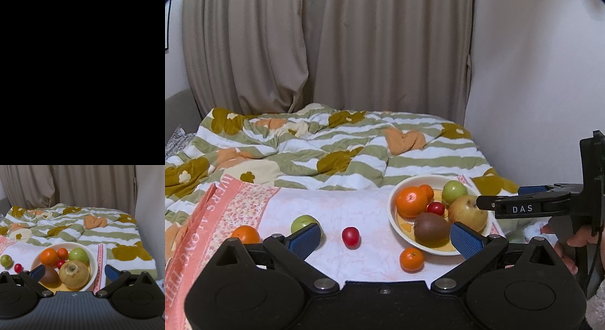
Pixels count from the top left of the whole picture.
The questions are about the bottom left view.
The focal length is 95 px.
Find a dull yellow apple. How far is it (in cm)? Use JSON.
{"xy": [74, 274], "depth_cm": 19.5}
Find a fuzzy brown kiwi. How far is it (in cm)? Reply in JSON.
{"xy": [49, 276], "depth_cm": 22.4}
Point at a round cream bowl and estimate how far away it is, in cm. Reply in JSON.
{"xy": [93, 257], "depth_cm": 26.5}
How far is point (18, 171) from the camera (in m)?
1.008
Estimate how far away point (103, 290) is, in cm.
6.1
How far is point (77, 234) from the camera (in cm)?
72.2
